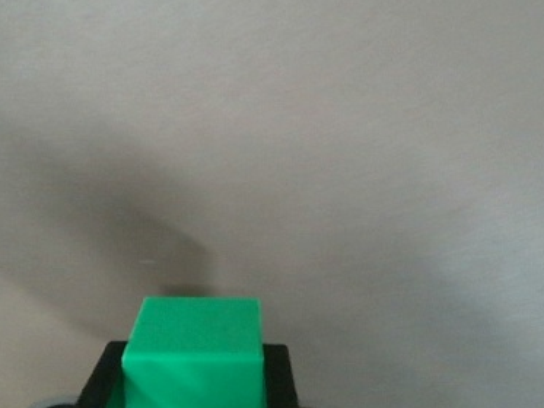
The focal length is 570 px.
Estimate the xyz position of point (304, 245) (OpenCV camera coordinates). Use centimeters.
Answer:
(1.0, 1.3, 18.5)

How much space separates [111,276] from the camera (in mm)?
183

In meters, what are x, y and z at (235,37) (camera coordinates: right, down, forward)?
(-0.011, -0.051, 0.172)

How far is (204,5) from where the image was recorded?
0.170 meters

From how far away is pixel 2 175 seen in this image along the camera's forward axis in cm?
17.5

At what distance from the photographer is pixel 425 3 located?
0.175 meters

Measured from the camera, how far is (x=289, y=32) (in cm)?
17.3

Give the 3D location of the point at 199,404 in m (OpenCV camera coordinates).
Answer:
(-0.017, 0.047, 0.132)

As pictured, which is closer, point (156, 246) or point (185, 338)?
point (185, 338)

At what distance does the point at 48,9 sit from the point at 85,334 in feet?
0.346

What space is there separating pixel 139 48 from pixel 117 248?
0.064 meters

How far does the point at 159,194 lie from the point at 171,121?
0.077 ft

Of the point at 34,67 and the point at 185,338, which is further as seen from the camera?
the point at 34,67

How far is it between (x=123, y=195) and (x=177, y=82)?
40mm

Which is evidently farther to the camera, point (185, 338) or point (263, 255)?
point (263, 255)

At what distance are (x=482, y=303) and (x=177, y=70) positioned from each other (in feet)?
0.414

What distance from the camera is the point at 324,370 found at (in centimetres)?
19.5

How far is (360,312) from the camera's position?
0.191m

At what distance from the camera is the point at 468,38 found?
0.584 feet

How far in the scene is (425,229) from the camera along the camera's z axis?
187 mm

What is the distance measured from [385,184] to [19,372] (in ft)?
0.450
